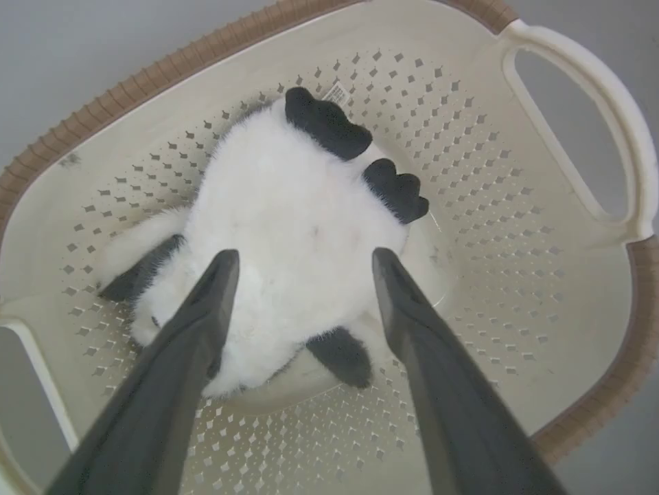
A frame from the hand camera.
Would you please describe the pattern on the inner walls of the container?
The walls are covered with rows of small holes.
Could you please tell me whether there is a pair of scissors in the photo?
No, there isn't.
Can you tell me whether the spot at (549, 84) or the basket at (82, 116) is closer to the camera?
The basket at (82, 116).
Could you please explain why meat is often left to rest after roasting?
Resting helps the meat keep more of its juices when it is sliced.
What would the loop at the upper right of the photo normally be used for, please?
Lifting or carrying the container.
